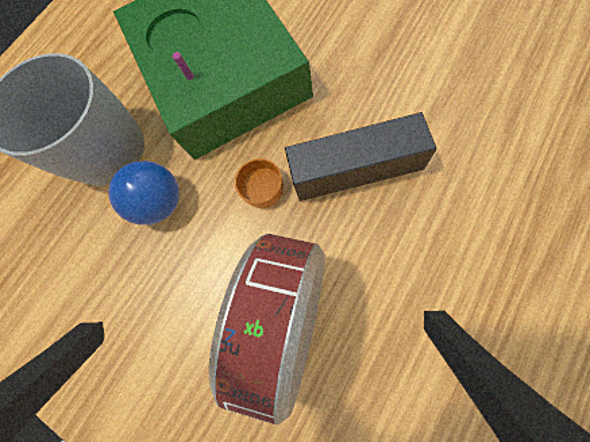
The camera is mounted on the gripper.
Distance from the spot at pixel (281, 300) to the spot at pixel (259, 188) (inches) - 4.6 inches
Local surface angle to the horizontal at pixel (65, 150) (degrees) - 90 degrees
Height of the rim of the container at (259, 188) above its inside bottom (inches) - 0.5 inches
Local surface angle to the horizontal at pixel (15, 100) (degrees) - 89 degrees
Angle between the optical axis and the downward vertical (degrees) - 16 degrees
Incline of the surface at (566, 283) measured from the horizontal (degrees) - 0 degrees
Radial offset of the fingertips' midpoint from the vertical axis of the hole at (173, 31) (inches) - 8.4 inches
